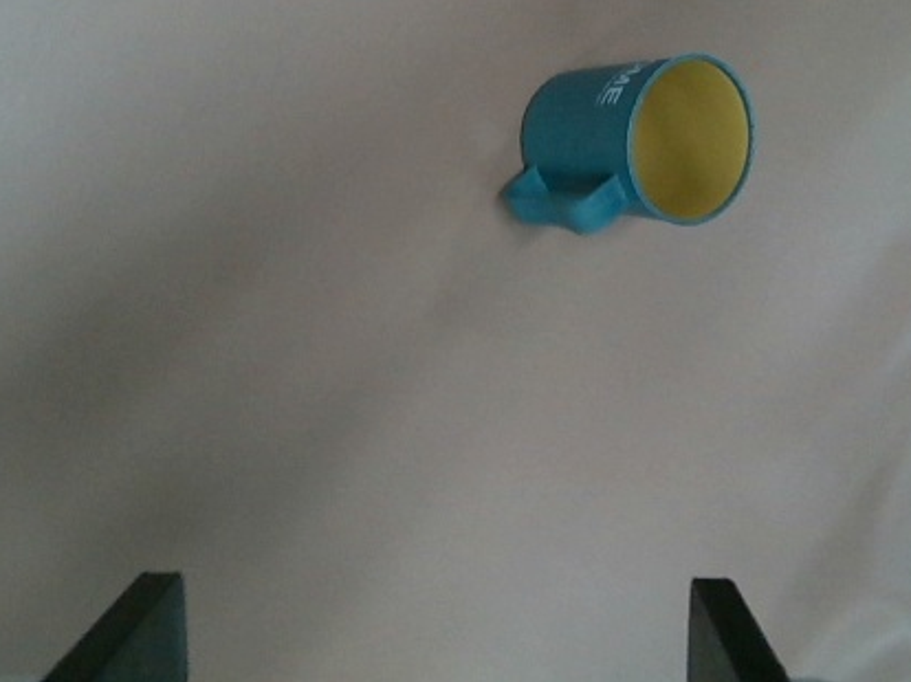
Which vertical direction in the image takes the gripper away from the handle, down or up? Down
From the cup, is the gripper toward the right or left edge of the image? Left
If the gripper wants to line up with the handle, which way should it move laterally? Right
